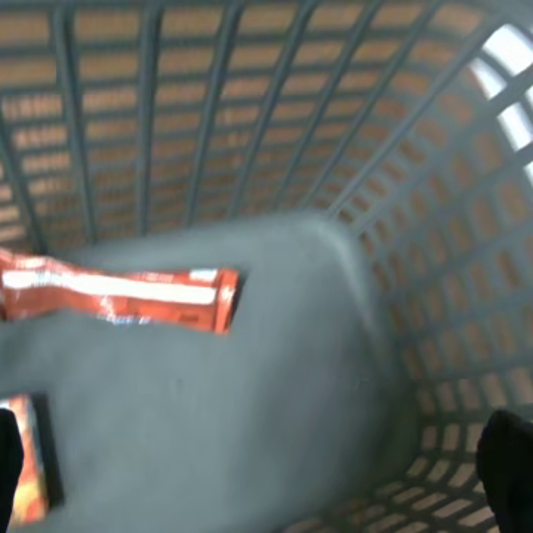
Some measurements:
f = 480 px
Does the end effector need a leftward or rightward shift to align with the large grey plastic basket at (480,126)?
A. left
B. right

B

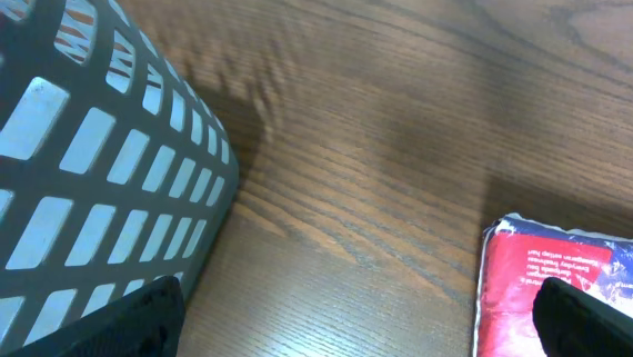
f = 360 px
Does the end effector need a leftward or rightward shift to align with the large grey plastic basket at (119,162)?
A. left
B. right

A

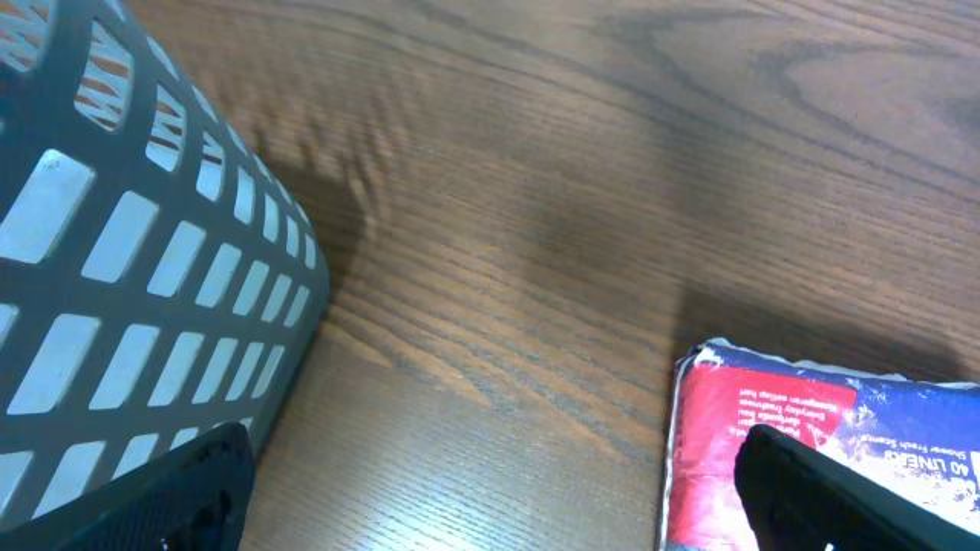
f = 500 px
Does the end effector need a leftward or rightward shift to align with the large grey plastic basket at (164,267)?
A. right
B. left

B

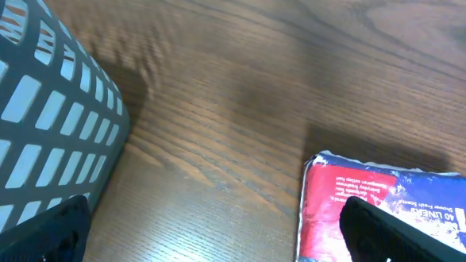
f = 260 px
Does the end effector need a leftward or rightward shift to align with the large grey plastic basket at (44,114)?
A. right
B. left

B

